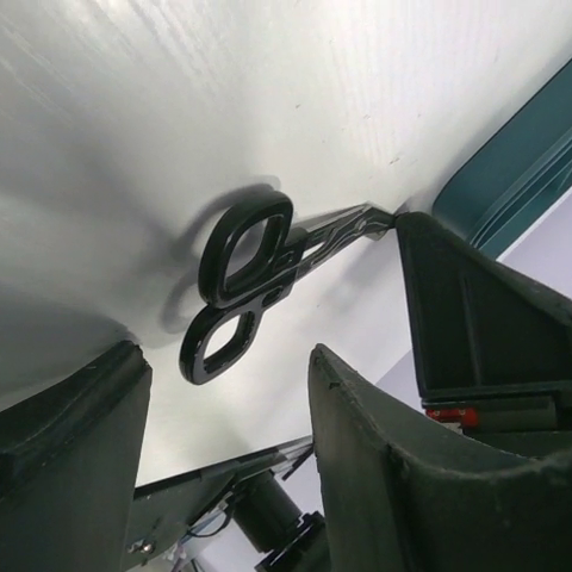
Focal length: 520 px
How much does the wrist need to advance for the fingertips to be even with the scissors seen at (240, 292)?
The forward offset of the scissors seen at (240, 292) from the gripper's fingertips along the gripper's axis is 1.1 cm.

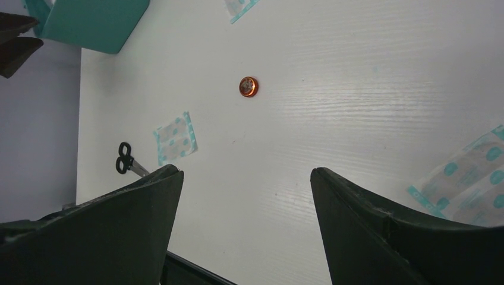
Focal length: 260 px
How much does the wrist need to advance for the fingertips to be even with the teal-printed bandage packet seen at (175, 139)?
The forward offset of the teal-printed bandage packet seen at (175, 139) from the gripper's fingertips along the gripper's axis is 18.5 cm.

